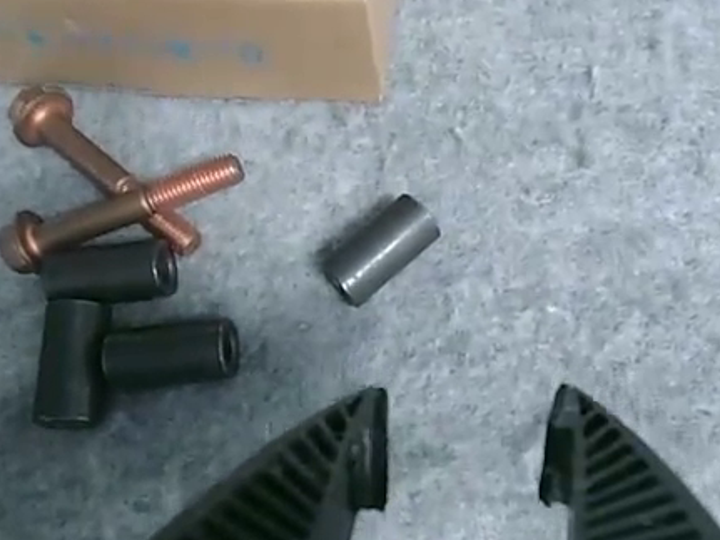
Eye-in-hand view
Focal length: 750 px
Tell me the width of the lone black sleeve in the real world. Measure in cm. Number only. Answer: 1.7
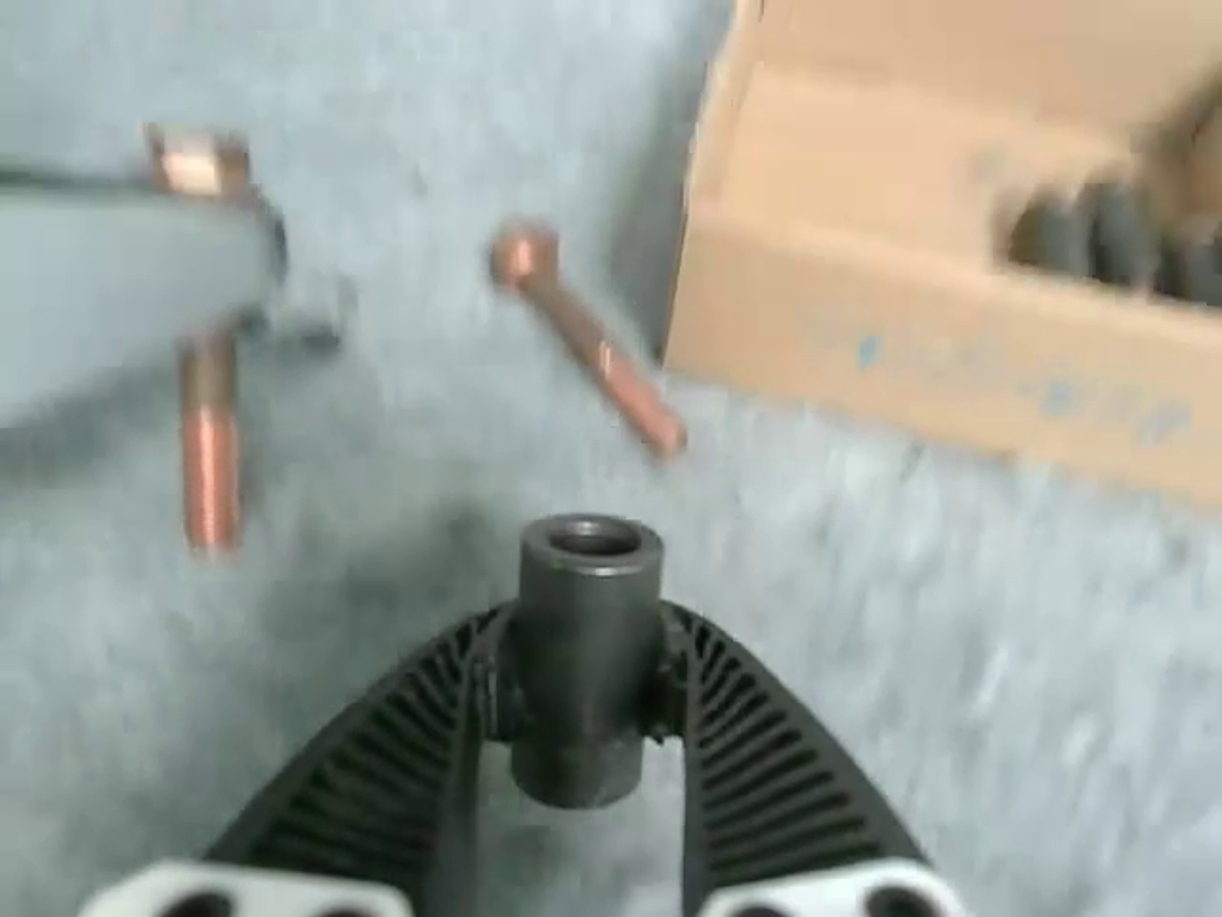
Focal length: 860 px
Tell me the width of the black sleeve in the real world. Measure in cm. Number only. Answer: 2.1
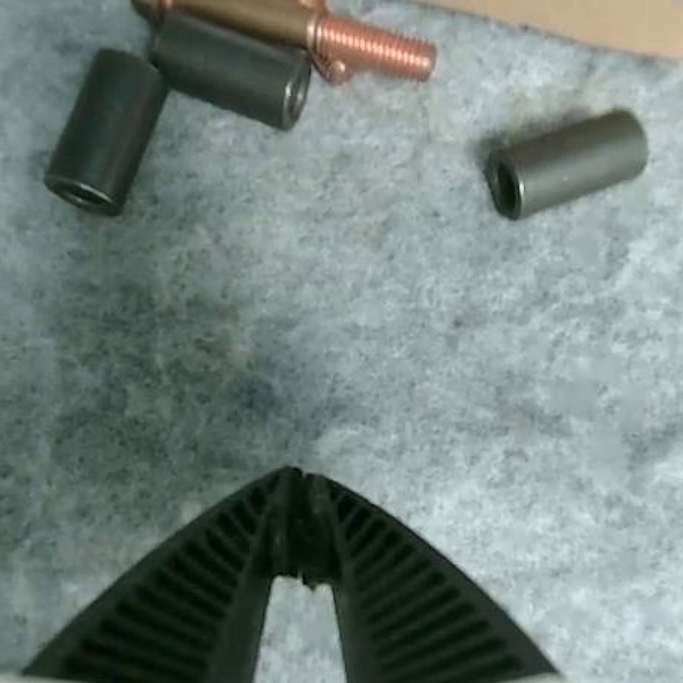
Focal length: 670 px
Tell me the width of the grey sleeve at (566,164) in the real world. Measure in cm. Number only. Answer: 1.8
